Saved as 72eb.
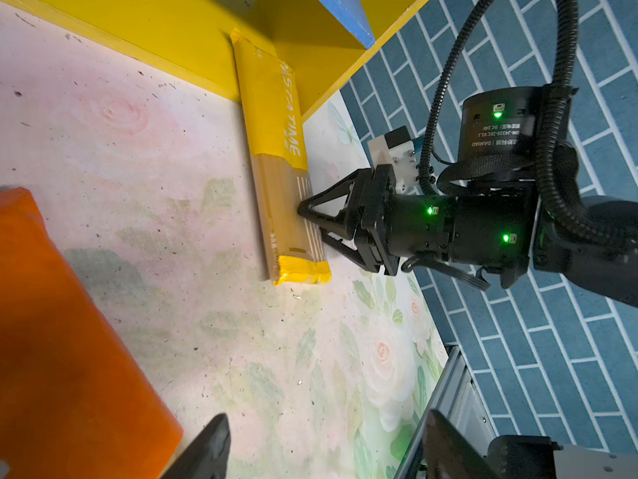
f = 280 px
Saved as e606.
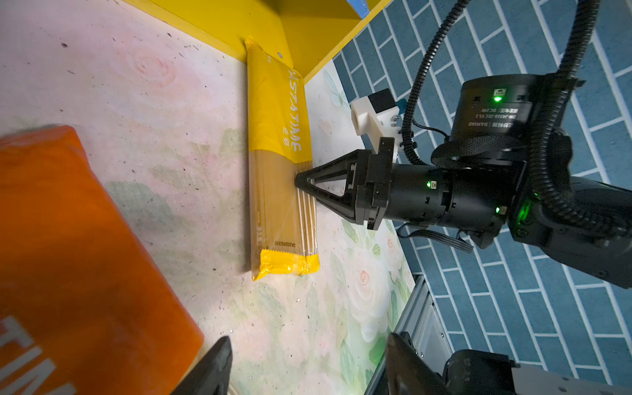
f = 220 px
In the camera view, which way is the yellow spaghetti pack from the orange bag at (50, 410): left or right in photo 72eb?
right
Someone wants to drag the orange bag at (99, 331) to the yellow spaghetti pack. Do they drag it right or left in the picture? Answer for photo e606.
right
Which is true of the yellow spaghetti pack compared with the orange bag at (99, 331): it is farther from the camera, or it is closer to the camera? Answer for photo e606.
farther
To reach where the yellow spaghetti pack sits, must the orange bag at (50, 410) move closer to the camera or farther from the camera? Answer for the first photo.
farther
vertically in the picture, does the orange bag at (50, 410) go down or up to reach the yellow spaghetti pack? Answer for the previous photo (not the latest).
up
